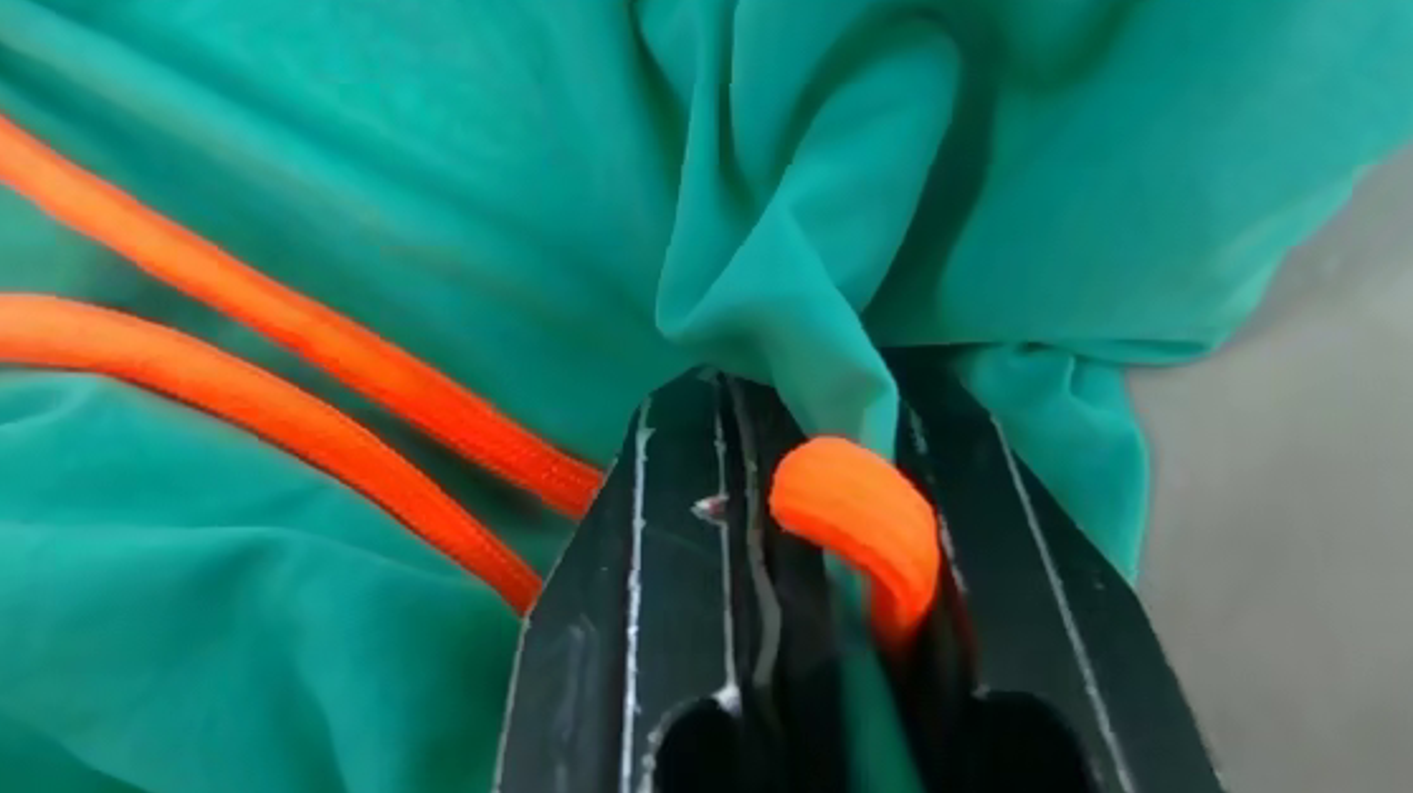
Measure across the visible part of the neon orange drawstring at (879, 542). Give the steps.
Real size ≈ 1.3 cm
Edges: (798, 449), (931, 602)
Size in the image = √((931 − 798)² + (602 − 449)²) = 203 px
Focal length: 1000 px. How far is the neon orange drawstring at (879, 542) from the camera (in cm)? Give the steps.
Depth = focal length × real size ÷ size in the image = 1000 × 1.3 ÷ 203 = 6.4 cm
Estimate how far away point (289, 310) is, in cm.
9.2
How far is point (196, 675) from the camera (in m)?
0.077
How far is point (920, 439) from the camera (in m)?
0.070
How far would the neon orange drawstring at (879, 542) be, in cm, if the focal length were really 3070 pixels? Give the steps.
Depth = focal length × real size ÷ size in the image = 3070 × 1.3 ÷ 203 = 19.7 cm
